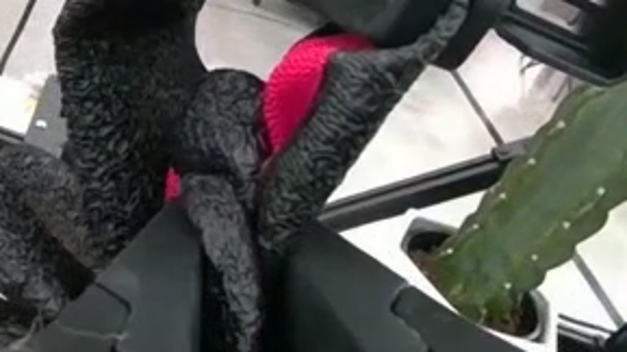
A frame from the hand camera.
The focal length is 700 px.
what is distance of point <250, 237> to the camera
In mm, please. Roughly 89 mm from the viewpoint.
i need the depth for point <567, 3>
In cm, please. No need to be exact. That's 19 cm.
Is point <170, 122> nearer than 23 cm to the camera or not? Yes
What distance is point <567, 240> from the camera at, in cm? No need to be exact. 52 cm, roughly.
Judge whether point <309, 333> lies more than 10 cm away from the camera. No
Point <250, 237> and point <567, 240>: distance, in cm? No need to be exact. Straight line: 46 cm.
